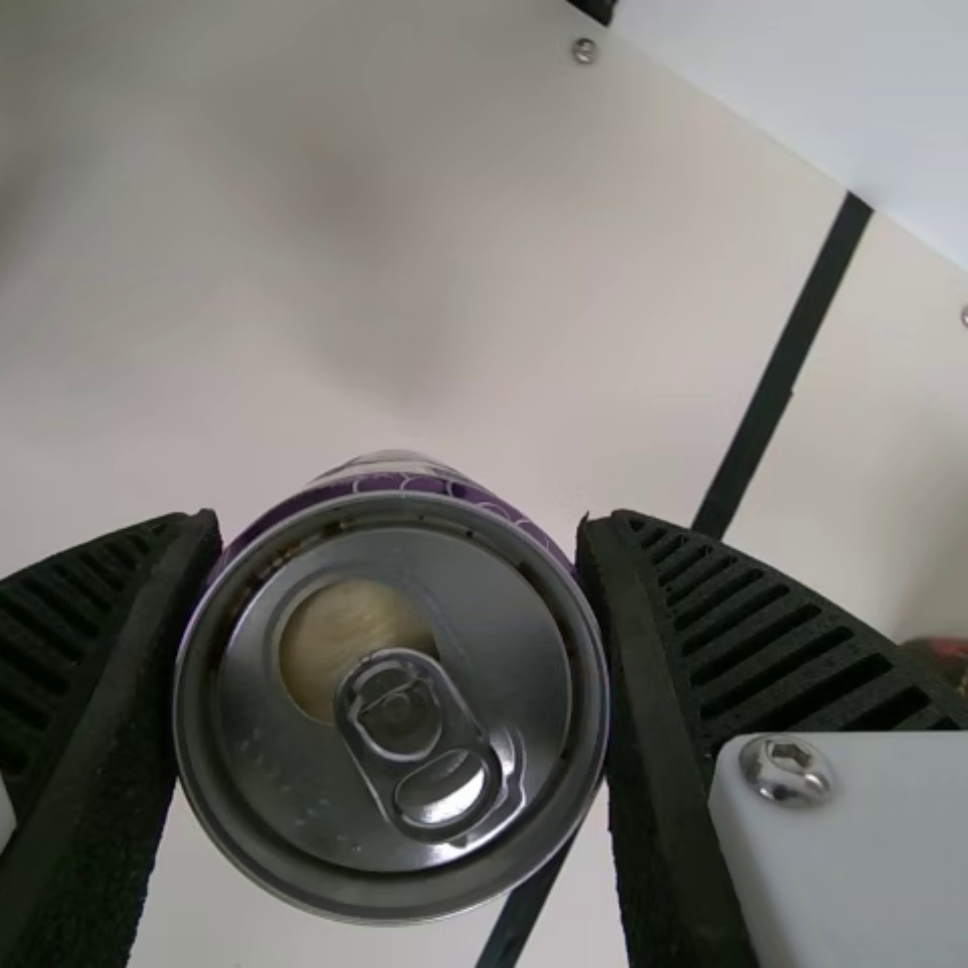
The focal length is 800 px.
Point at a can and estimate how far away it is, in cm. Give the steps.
Position in the image: (392, 704)
Edges: (294, 904), (497, 498)
Apparent size = sqrt((497 - 294)**2 + (904 - 498)**2) = 454 px
Actual size ~ 5.6 cm
Depth = focal length * actual size / apparent size = 800 * 5.6 / 454 = 9.9 cm
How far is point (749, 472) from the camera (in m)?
0.402
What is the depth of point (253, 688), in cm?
9.8
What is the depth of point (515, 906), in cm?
36.6
